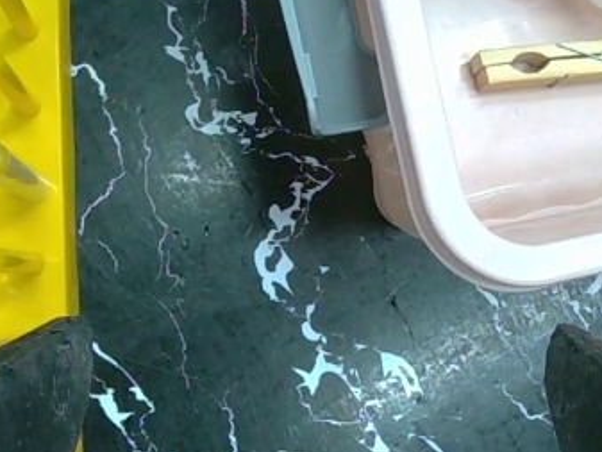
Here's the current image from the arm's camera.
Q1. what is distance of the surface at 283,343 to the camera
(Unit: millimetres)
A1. 342 millimetres.

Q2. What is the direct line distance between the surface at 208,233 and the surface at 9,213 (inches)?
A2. 3.2 inches.

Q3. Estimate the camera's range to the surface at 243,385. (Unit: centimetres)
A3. 33.8 centimetres.

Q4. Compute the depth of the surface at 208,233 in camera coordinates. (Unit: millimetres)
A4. 340 millimetres.

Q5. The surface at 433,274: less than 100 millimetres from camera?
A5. No.

